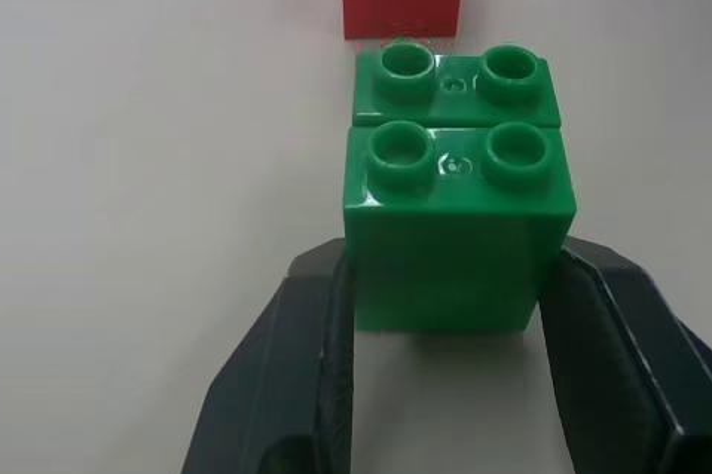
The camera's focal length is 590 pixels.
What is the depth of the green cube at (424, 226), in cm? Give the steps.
Physical span: about 3.1 cm
Opposite edges: (345, 226), (568, 226)
Span in the image = 568 - 345 = 223 px
Depth = focal length * physical span / span in the image = 590 * 3.1 / 223 = 8.2 cm
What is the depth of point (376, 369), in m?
0.095
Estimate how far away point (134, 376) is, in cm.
9.5
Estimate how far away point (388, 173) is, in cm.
8.0
